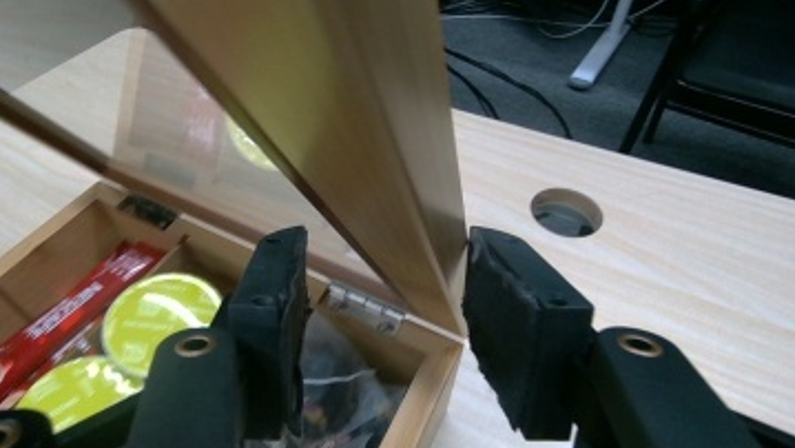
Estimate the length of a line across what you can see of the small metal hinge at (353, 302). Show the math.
Physical size ≈ 3.7 cm
Endpoints: (328, 290), (399, 326)
Size in pixels = √((399 - 328)² + (326 - 290)²) = 80 px
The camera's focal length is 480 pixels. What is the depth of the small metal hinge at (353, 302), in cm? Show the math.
Distance from the camera = focal length · physical size / size in pixels = 480 · 3.7 / 80 = 22.2 cm
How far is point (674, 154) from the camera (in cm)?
130.6
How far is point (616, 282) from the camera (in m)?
0.31
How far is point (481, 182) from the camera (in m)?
0.38
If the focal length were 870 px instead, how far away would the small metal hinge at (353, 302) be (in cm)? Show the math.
Distance from the camera = focal length · physical size / size in pixels = 870 · 3.7 / 80 = 40.2 cm
